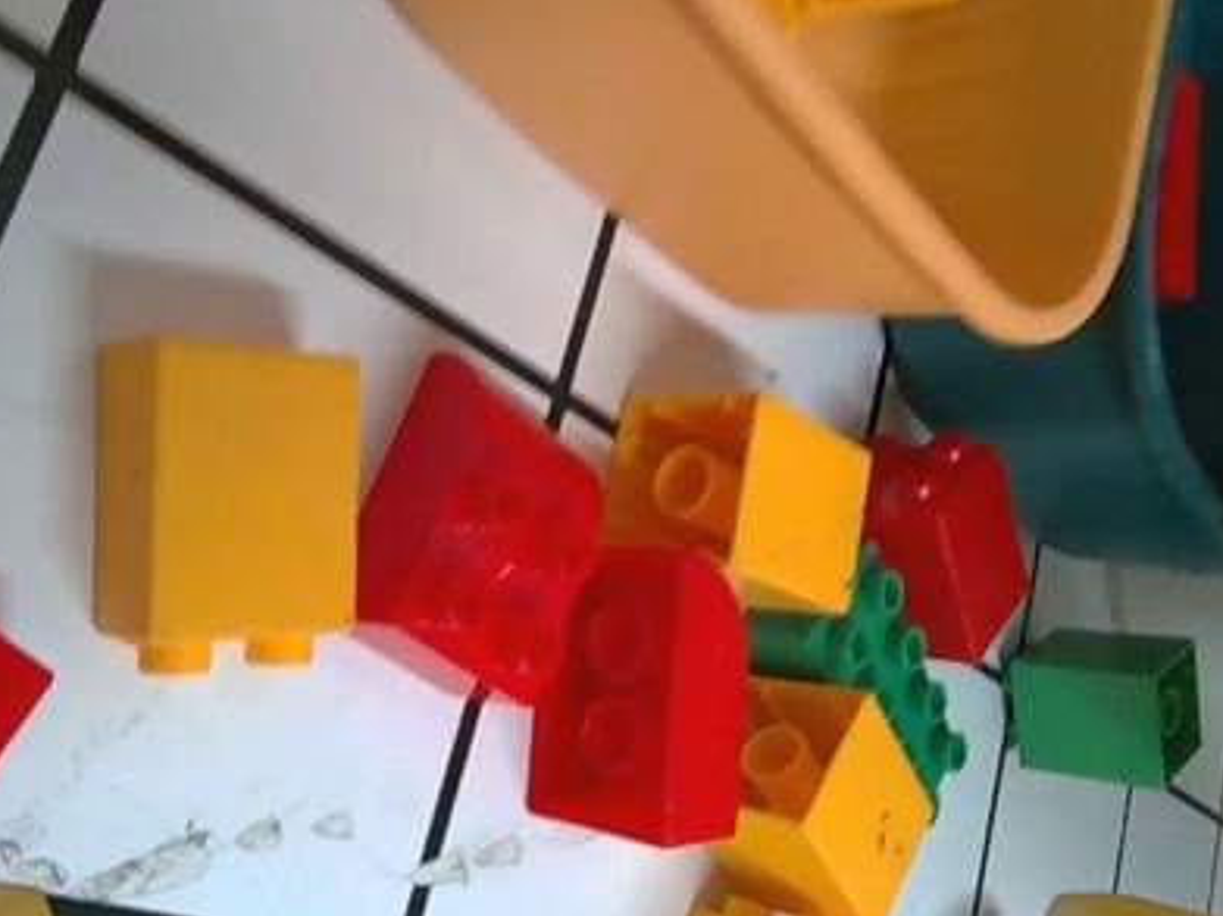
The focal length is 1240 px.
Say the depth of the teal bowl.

254 mm

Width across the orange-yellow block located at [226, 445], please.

34 mm

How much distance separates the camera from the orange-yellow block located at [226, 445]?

158 mm

